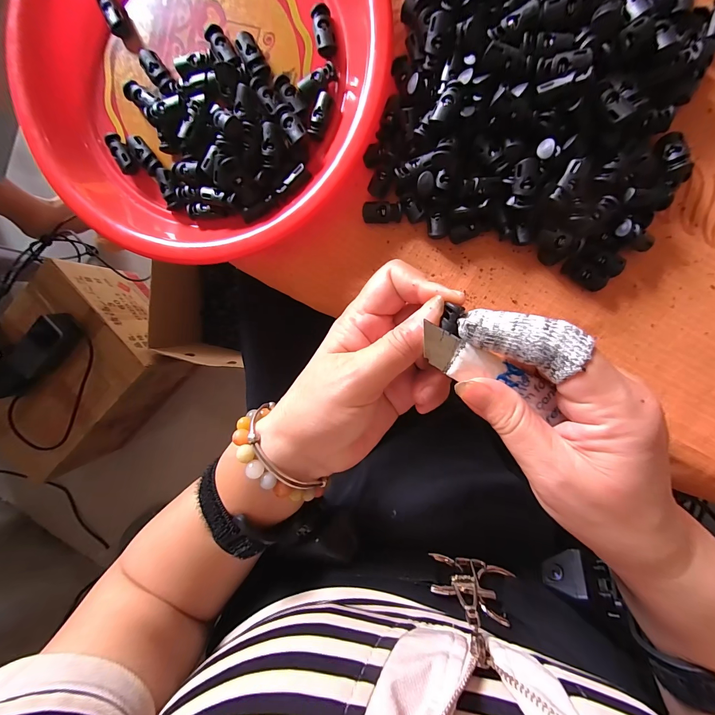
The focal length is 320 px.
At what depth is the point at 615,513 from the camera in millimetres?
132

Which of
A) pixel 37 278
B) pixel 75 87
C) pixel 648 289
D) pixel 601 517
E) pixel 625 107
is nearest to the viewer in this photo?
pixel 601 517

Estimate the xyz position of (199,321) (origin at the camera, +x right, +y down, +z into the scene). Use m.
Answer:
(-0.371, -0.085, 0.757)

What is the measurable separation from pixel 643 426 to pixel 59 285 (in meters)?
0.836

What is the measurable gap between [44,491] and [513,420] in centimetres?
114.0

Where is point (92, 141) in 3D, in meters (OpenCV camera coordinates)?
(-0.201, -0.164, 0.245)

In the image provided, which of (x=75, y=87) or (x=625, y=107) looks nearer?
(x=625, y=107)

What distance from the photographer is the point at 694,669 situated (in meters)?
0.165

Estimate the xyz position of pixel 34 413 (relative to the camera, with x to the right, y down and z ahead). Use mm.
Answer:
(-644, 113, 644)

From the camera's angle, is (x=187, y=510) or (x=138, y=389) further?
(x=138, y=389)

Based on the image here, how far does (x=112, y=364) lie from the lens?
23.45 inches

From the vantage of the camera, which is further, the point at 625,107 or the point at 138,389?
the point at 138,389

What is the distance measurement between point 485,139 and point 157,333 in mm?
649

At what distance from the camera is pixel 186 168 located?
0.228 m

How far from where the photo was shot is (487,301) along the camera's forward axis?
9.04 inches

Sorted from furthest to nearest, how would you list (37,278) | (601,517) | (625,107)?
(37,278) → (625,107) → (601,517)

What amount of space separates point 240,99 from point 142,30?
109 millimetres

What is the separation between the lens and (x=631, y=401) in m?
0.127

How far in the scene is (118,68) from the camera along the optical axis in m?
0.240

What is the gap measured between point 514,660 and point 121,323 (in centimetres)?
74.2

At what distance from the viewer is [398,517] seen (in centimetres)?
25.7

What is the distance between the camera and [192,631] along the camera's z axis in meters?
0.224

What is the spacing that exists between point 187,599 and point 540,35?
41.0 cm
